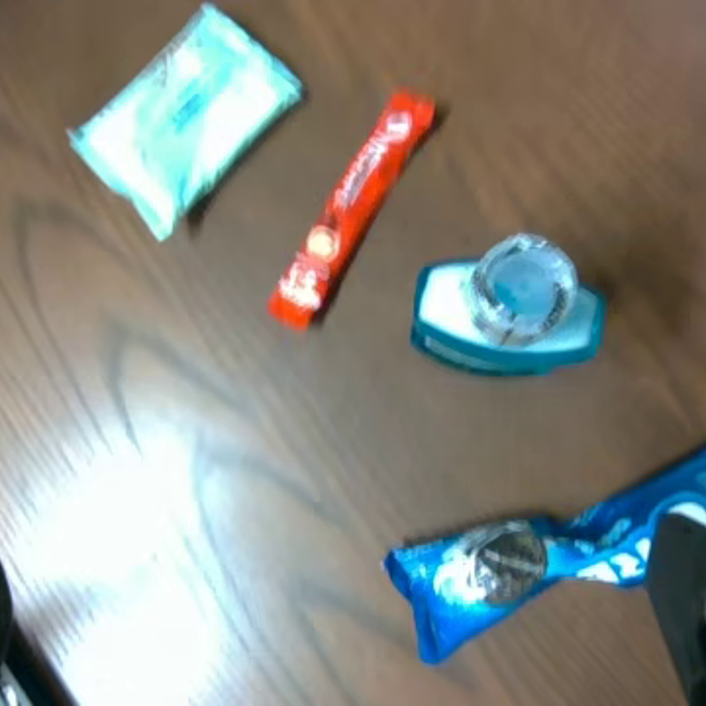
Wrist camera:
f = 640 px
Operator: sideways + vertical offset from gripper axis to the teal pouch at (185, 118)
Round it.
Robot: 8 cm to the left and 4 cm up.
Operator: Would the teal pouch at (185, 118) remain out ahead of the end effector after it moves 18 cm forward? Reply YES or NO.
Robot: YES.
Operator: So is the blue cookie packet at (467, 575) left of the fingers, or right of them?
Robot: Right, judging by the image.
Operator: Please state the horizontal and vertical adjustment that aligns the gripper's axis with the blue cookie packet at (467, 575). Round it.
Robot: Shift 8 cm to the right and 17 cm down.
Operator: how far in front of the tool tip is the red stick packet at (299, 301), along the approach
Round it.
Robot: About 28 cm along the axis.
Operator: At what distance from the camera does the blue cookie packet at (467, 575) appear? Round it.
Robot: Somewhere near 32 cm.
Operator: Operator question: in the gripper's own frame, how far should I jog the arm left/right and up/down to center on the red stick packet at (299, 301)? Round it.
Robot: The in-plane displacement from the gripper axis to the red stick packet at (299, 301) amounts to 1 cm to the left and 6 cm down.
